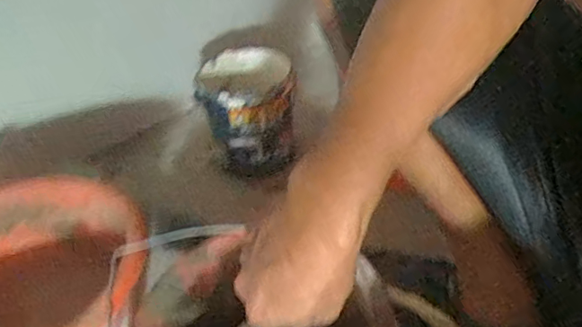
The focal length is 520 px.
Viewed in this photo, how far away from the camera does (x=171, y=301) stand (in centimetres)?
51.8

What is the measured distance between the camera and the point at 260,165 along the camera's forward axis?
0.88 m

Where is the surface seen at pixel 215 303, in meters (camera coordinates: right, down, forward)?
(-0.079, 0.145, 0.537)

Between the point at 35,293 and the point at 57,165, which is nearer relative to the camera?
the point at 35,293

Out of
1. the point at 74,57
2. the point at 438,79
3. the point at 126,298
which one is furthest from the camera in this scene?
the point at 74,57

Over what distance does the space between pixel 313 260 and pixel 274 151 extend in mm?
538

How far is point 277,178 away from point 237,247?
0.38 metres

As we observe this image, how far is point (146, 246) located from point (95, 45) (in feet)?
2.15

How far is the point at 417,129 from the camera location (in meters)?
0.36

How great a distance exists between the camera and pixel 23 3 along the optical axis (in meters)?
0.81

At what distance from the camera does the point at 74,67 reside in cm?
108.6

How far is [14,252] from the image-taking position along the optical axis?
61.3 cm

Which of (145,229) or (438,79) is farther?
(145,229)

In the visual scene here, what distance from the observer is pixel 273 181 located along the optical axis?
908mm

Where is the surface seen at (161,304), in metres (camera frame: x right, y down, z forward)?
(-0.129, 0.139, 0.512)

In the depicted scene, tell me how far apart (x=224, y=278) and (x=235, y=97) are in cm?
33.7

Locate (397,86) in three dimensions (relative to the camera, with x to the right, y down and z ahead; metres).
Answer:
(0.071, -0.051, 0.342)

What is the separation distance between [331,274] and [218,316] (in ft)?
0.74

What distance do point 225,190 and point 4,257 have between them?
0.36 m

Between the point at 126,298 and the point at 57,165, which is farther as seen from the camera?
the point at 57,165

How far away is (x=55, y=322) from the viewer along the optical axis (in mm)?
652

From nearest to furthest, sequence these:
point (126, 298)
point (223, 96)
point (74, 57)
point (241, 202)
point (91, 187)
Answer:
point (126, 298), point (91, 187), point (223, 96), point (241, 202), point (74, 57)

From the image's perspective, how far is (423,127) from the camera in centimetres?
35.9
